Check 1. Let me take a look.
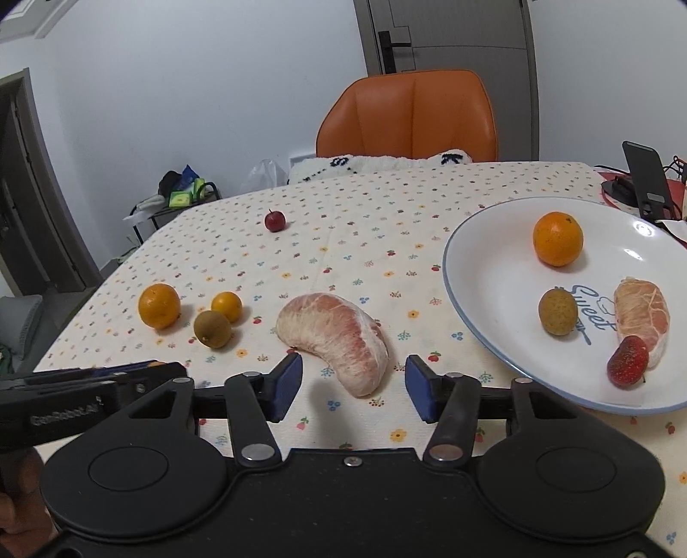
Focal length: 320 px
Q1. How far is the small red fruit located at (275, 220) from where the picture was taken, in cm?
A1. Roughly 34.5 centimeters from the viewpoint.

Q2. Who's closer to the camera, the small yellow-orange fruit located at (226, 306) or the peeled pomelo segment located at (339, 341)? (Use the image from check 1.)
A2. Pretty sure it's the peeled pomelo segment.

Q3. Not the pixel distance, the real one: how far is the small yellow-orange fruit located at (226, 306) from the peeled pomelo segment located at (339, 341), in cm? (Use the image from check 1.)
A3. It comes to 9.8 centimeters.

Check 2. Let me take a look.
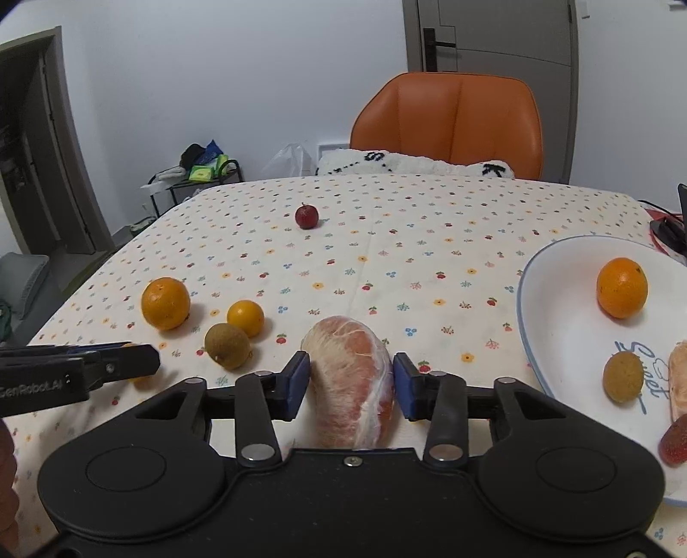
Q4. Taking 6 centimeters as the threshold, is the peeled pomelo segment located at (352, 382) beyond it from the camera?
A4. yes

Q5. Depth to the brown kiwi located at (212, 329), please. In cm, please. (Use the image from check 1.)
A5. Around 20.0 centimeters.

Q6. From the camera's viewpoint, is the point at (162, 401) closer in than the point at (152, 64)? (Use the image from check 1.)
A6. yes

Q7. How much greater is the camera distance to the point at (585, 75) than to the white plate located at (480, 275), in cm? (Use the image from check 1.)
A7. It's 59.0 centimeters deeper.

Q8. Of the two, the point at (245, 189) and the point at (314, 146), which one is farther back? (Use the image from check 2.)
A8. The more distant is the point at (314, 146).

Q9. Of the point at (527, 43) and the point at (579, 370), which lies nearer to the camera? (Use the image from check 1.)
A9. Going with the point at (579, 370).

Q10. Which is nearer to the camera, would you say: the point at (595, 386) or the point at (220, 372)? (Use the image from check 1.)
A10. That would be the point at (595, 386).

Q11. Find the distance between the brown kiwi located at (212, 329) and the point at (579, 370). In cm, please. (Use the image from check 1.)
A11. They're about 22.5 centimeters apart.

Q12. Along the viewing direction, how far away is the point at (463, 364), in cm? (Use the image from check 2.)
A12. Estimated at 16.6 centimeters.

